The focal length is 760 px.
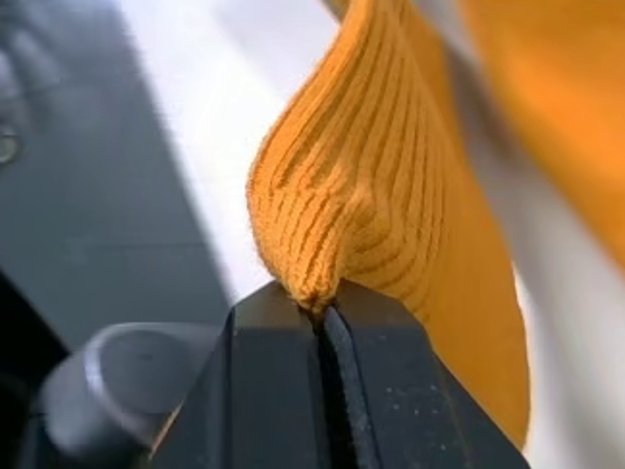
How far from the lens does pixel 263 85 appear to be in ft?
0.904

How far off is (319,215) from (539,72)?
13.5cm

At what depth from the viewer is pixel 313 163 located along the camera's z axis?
102 mm

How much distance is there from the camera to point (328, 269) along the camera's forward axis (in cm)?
8.8

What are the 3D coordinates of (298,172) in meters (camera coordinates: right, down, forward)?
(-0.002, -0.008, 0.102)

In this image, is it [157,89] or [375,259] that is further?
[157,89]

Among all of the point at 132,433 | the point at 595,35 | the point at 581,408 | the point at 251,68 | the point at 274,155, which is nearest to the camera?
the point at 274,155

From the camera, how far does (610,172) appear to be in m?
0.186

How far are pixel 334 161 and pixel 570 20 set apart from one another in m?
0.137

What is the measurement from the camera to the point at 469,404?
69 mm

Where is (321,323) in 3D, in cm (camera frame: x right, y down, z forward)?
(0.1, 1.0, 8.2)

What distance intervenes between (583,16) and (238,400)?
18.3cm

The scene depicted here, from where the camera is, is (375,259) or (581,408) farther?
(581,408)

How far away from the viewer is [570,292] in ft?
0.594

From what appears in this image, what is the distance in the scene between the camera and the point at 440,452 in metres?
0.063

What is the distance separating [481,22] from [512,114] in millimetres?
37

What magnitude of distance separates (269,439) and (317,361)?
0.48 inches

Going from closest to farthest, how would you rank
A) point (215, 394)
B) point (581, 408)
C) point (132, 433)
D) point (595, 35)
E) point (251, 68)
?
point (215, 394) < point (581, 408) < point (595, 35) < point (251, 68) < point (132, 433)

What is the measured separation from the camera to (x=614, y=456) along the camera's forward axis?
160 millimetres

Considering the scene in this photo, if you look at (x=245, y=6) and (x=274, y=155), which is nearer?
(x=274, y=155)

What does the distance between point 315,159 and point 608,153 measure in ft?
0.367

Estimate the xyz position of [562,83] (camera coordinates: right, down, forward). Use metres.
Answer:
(0.066, -0.040, 0.205)

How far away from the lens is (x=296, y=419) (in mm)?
65
